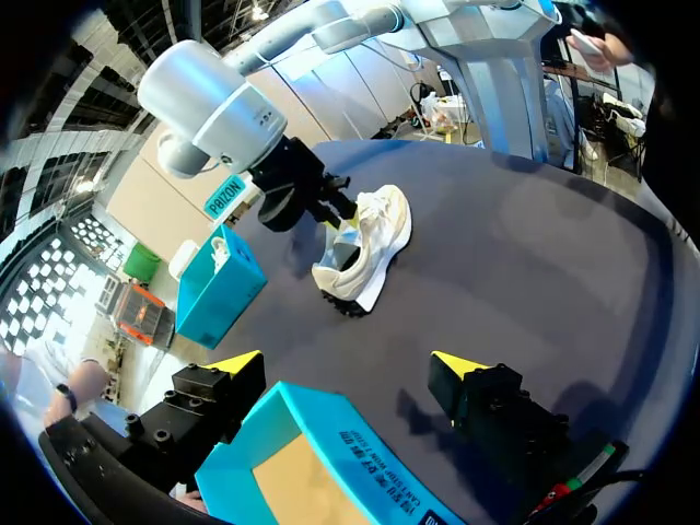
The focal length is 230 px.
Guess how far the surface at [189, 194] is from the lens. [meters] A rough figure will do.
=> 2.02m
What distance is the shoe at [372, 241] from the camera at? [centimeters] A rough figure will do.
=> 38cm
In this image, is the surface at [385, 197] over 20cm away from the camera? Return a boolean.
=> True
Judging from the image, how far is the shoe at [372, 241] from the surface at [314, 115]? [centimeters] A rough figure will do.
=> 226cm
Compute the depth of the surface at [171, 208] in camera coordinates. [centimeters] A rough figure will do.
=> 197cm
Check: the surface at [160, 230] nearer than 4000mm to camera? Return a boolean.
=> True
